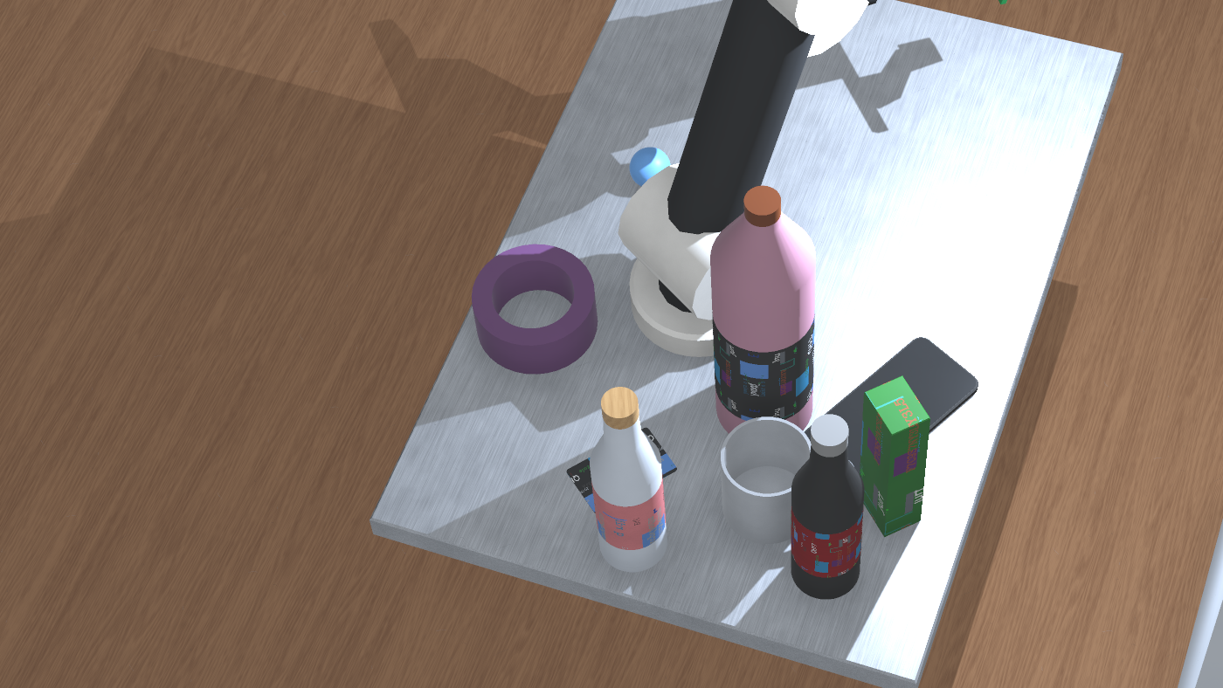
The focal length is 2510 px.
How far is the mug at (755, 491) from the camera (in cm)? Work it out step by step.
Actual size ≈ 10.9 cm
Edge pixels: (745, 538), (773, 417)
Size in pixels = sqrt((773 - 745)^2 + (538 - 417)^2) = 124 px
Distance from the camera = focal length * actual size / size in pixels = 2510 * 10.9 / 124 = 220.6 cm
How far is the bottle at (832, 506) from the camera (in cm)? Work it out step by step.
Actual size ≈ 5.8 cm
Edge pixels: (791, 506), (862, 507)
Size in pixels = sqrt((862 - 791)^2 + (507 - 506)^2) = 71 px
Distance from the camera = focal length * actual size / size in pixels = 2510 * 5.8 / 71 = 205.0 cm
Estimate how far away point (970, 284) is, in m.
2.346
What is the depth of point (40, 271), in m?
3.399
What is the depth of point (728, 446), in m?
2.177
